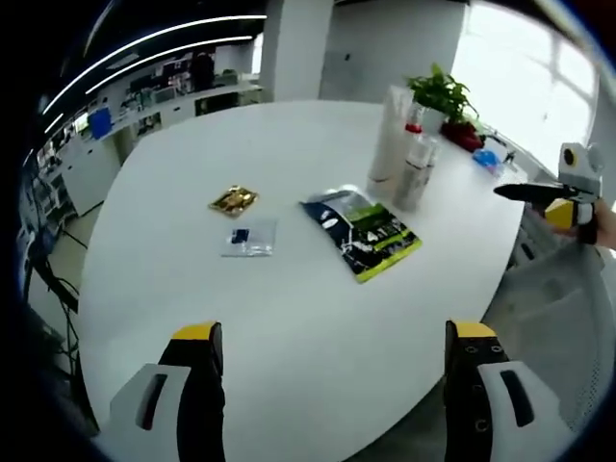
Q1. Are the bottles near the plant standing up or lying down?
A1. Standing up

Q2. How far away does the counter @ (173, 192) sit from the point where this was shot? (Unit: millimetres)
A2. The counter @ (173, 192) appears at a camera distance of 293 mm.

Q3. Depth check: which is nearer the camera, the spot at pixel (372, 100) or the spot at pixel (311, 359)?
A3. Comparing the spot at pixel (372, 100) and the spot at pixel (311, 359), the smaller distance from the camera belongs to the spot at pixel (311, 359).

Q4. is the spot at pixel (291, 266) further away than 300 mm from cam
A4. no

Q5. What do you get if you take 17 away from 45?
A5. Taking 17 away from 45 leaves 28.

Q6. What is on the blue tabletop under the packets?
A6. The tabletop is white, not blue

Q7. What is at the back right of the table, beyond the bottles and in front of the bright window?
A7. It is a green leafy plant.

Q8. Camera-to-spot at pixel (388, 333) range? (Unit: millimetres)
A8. Along the camera's viewing axis, the spot at pixel (388, 333) is 180 mm out.

